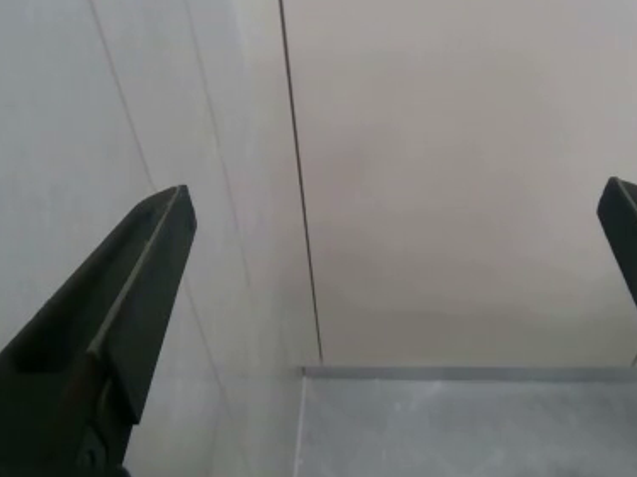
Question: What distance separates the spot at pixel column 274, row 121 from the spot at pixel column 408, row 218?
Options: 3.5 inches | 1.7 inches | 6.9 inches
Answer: 6.9 inches

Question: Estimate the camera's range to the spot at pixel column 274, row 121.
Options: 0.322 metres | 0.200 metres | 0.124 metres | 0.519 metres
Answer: 0.519 metres

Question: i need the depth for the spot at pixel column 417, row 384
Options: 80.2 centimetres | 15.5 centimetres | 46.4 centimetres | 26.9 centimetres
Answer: 80.2 centimetres

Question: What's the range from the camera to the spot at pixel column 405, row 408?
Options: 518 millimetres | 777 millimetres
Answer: 777 millimetres

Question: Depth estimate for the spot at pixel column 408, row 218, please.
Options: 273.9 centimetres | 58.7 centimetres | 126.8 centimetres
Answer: 58.7 centimetres

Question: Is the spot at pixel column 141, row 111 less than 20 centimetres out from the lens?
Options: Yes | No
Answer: No

